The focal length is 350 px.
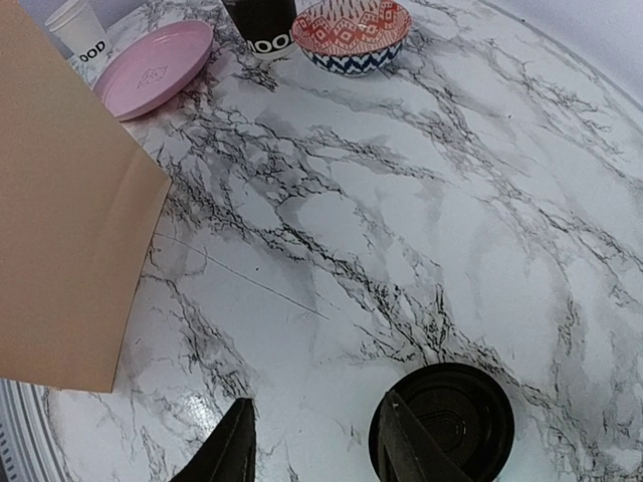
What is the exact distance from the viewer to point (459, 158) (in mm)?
267

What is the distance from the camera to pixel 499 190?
24.8cm

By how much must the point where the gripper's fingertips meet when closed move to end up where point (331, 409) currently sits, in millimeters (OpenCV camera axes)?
(10, 60, 116)

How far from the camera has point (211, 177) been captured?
0.309 meters

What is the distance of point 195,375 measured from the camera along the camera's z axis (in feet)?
0.773

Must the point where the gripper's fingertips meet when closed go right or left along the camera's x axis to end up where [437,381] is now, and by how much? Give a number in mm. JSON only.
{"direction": "right", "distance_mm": 73}

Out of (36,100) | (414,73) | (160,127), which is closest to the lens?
(36,100)

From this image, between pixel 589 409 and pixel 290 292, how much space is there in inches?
9.35

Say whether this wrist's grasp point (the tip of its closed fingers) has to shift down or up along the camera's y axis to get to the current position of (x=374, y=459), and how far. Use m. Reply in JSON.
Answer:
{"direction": "down", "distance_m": 0.077}

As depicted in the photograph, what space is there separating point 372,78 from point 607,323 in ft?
1.007

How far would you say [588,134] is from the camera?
0.823 feet

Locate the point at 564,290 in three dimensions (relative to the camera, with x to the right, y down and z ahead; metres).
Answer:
(0.183, 0.038, 0.206)

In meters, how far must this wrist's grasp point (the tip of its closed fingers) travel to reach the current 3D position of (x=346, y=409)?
0.130

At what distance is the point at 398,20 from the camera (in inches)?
11.64

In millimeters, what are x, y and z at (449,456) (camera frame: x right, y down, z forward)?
(85, 135, 175)

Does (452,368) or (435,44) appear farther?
(435,44)

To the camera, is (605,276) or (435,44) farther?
(435,44)

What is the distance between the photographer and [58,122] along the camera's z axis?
180mm

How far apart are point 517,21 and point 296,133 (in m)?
0.336

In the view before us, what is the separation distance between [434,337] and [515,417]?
0.081m

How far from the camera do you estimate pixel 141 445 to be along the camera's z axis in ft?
0.715

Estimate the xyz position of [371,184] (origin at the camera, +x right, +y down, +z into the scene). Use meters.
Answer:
(0.046, -0.044, 0.273)

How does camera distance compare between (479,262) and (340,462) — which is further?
(479,262)

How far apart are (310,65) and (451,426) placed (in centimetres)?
36.0

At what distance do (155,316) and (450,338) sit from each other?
22.8 centimetres

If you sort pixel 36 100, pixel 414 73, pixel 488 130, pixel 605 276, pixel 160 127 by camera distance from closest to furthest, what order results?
pixel 36 100
pixel 605 276
pixel 488 130
pixel 414 73
pixel 160 127

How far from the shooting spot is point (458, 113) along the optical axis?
0.286 m
